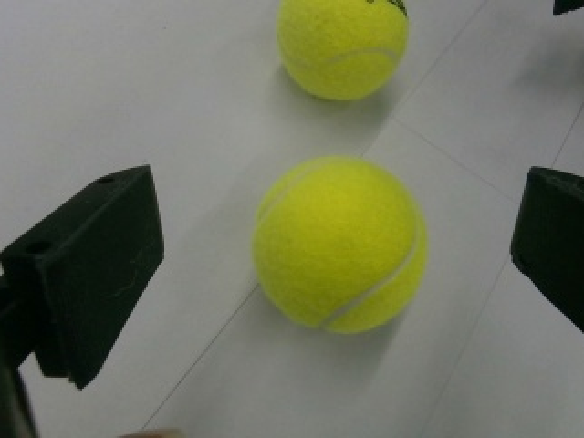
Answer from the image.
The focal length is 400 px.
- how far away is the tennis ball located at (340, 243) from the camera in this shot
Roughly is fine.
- 12 cm.
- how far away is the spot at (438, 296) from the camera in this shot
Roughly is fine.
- 19 cm.
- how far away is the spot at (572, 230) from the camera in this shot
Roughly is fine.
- 7 cm.
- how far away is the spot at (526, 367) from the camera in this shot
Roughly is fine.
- 18 cm.
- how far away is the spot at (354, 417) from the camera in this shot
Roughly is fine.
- 16 cm.
